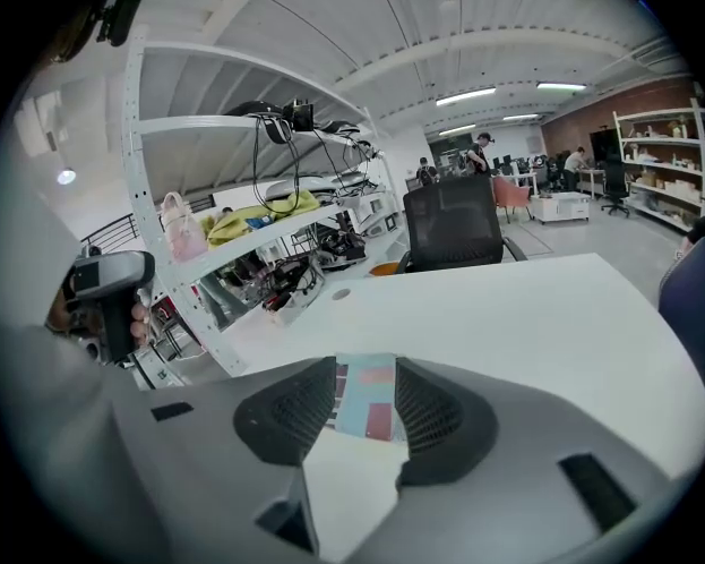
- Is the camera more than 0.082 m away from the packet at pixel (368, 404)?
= yes
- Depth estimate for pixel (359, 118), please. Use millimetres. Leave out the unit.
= 1339
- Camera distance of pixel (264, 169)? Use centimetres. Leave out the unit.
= 94.4
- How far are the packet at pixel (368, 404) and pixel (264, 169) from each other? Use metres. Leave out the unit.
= 1.317
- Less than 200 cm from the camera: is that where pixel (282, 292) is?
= yes
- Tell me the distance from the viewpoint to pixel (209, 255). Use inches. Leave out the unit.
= 14.5
